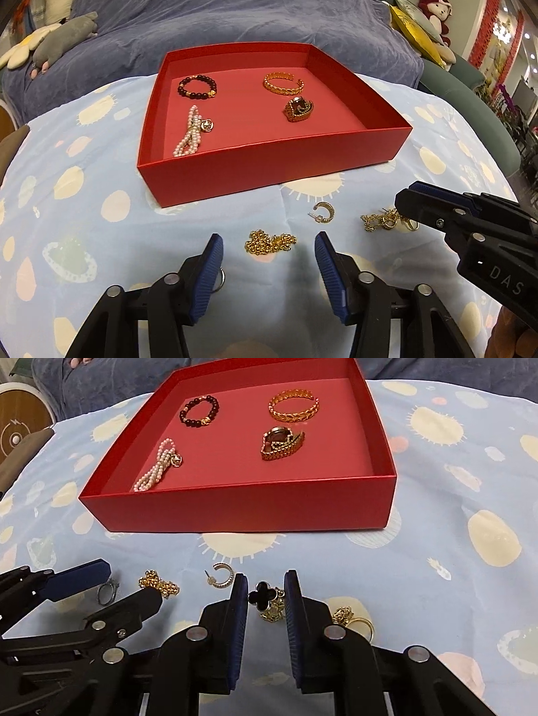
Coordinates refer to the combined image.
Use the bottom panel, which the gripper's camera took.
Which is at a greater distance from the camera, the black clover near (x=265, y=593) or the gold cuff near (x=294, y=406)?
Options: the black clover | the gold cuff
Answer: the gold cuff
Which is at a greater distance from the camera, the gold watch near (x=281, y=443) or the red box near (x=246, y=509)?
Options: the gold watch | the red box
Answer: the gold watch
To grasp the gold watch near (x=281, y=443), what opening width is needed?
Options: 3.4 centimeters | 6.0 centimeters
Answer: 3.4 centimeters
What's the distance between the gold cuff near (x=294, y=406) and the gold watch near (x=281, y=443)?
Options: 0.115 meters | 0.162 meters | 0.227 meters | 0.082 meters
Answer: 0.082 meters
